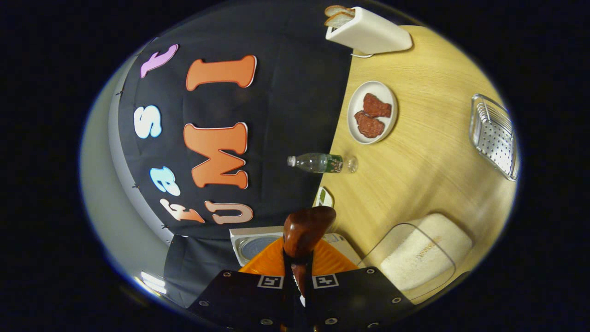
Q: Report the depth value at the point at (374, 184). Use cm.
A: ~38 cm
Q: From the camera, how far is the point at (316, 192)? Use cm.
A: ~84 cm
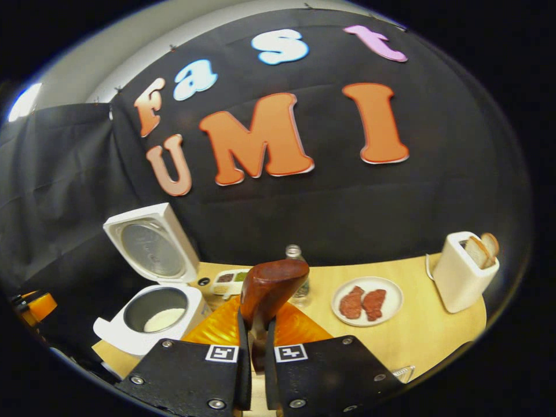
Q: Report the depth value at the point at (166, 106). Use cm.
A: ~58 cm
Q: From the camera, how far is the point at (373, 245)? Use cm.
A: ~57 cm
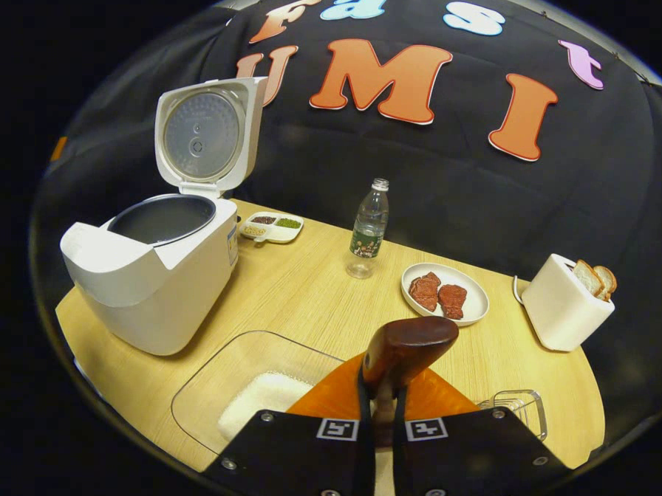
Q: Report the depth value at the point at (578, 292). Use cm.
A: ~24 cm
Q: From the camera, how far is the point at (340, 177)? Use cm.
A: ~66 cm
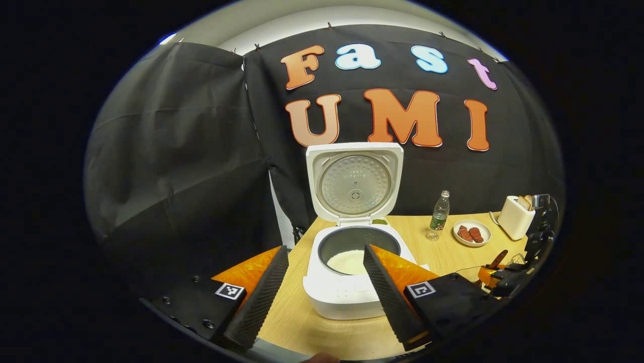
Q: Report the depth value at the point at (293, 238). Use cm.
A: ~127 cm
Q: From the camera, how far is the point at (371, 185)? Use cm.
A: ~41 cm
